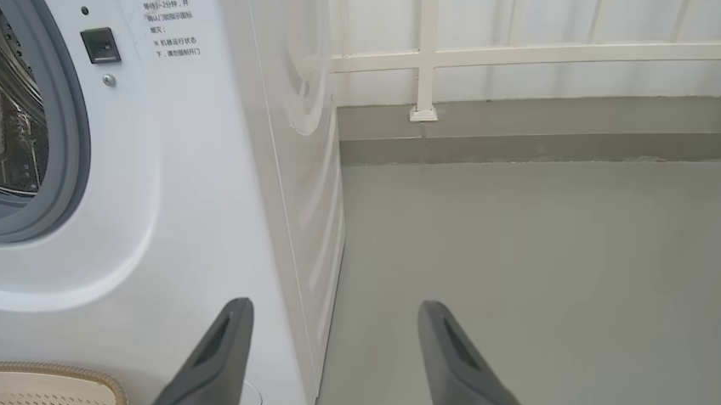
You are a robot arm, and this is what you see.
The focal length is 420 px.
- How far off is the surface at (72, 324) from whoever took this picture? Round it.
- Depth: 42cm.
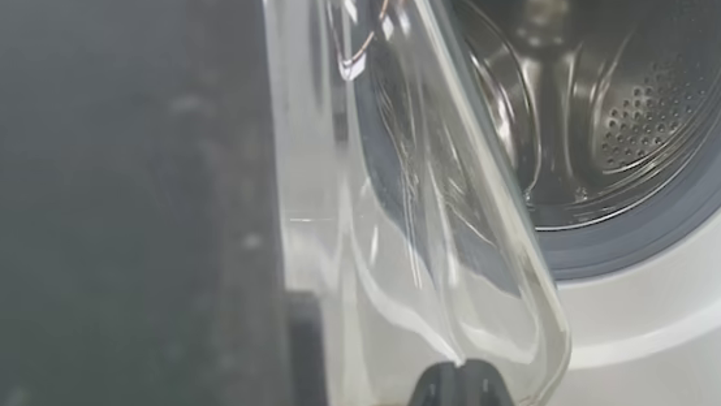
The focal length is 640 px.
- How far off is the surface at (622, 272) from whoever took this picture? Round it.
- Depth: 49cm.
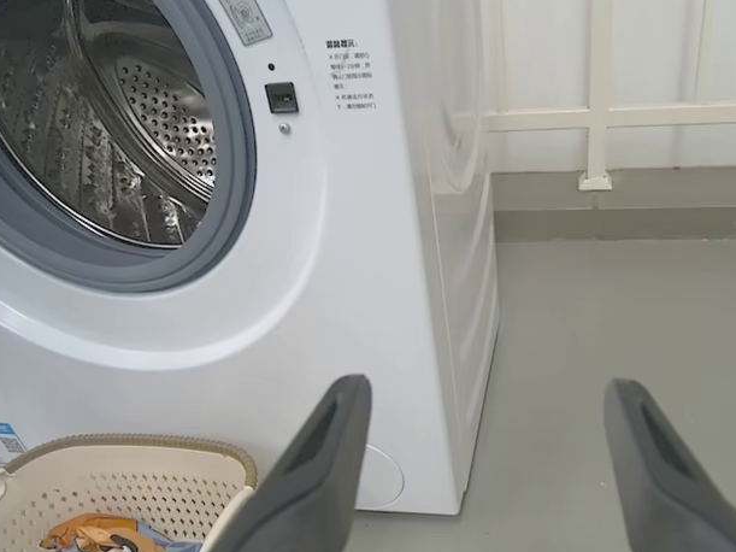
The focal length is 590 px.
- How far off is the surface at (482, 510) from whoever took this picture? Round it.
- Depth: 65cm.
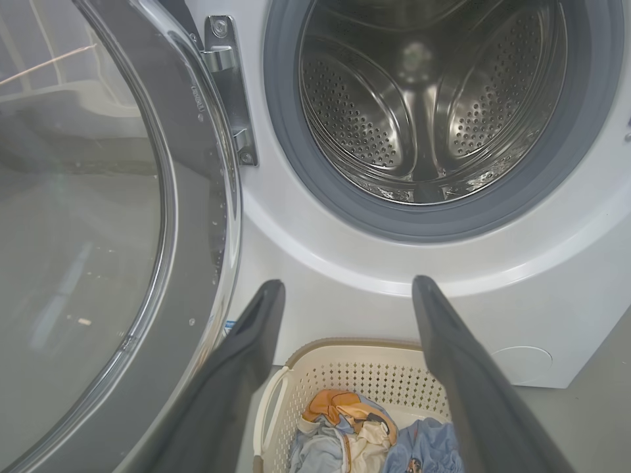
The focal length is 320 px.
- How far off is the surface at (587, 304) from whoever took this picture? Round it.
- Depth: 37cm.
